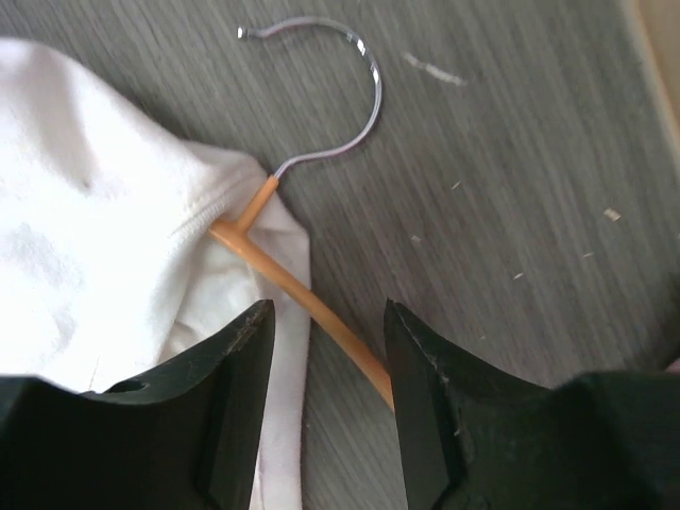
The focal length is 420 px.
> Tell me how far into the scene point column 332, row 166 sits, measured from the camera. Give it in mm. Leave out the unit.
155
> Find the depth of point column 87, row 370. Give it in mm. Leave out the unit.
142
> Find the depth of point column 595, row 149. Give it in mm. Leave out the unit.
152
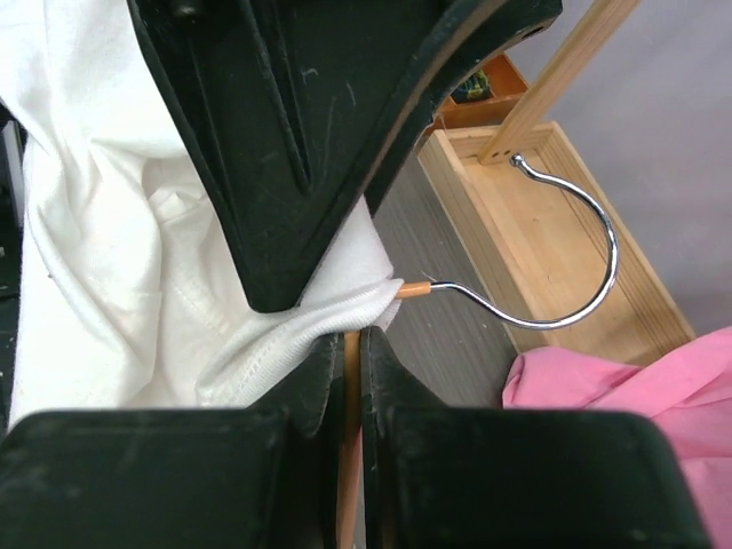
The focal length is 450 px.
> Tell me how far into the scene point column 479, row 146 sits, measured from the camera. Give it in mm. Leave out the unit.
631
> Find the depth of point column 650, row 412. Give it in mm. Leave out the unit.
463
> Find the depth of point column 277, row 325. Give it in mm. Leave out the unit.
128
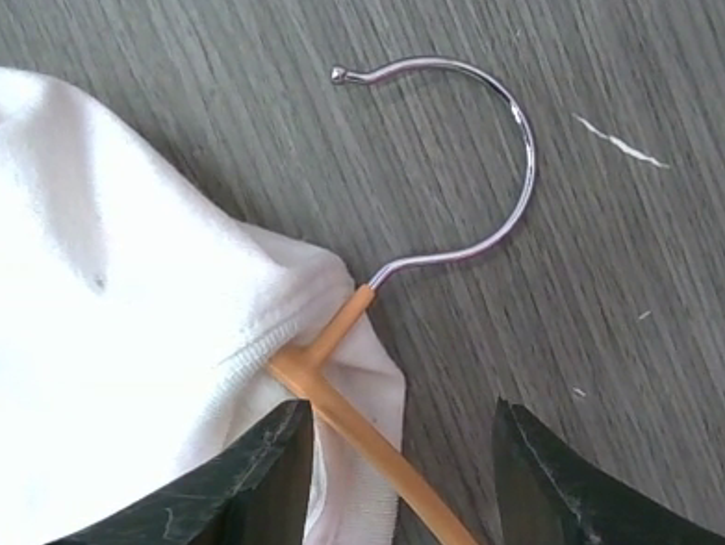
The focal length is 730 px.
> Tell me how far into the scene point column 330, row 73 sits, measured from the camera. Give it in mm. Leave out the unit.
179
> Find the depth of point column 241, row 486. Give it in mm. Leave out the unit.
97
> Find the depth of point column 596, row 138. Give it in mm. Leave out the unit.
174
